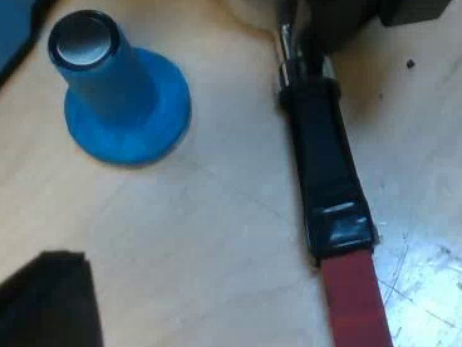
Using clock directions with 12 straight ahead, is the blue tamper nearer 9 o'clock or 3 o'clock for someone in front of the camera facing it? -> 3 o'clock
Would the centre of the photo get closer to the blue tamper if the blue tamper were nudged slightly leftward? -> no
